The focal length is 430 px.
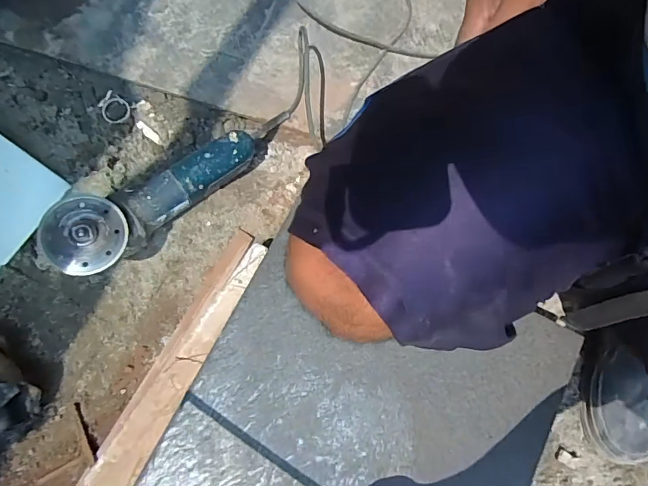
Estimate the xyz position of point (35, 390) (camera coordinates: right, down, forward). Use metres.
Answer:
(-0.368, 0.189, 0.548)

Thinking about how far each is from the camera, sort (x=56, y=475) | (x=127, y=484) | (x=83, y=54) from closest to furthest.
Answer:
(x=127, y=484)
(x=56, y=475)
(x=83, y=54)

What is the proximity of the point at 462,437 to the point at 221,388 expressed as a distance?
287 millimetres

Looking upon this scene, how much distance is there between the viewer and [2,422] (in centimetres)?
53.0

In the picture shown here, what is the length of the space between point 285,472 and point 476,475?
218 mm

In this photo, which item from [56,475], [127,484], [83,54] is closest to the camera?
[127,484]

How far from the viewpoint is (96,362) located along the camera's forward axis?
593mm

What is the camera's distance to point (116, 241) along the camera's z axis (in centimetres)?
51.6

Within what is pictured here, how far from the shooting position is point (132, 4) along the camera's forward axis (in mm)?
691

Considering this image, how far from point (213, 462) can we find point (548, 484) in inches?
17.51

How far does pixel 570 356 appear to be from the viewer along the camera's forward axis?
1.739 ft

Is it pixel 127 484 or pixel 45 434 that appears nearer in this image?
pixel 127 484

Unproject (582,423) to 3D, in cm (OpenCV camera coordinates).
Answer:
(35.8, 25.0, 59.4)

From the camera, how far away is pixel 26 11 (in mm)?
679

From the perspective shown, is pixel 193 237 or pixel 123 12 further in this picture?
pixel 123 12

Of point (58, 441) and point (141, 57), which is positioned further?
point (141, 57)

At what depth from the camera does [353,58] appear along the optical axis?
67.0 centimetres

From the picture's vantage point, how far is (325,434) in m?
0.494

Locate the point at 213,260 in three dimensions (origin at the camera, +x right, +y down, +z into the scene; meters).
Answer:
(-0.158, 0.025, 0.614)

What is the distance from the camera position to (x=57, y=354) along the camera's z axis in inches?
23.32

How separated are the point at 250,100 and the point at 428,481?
0.560 metres

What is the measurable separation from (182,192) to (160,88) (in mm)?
204

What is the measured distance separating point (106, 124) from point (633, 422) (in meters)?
0.871
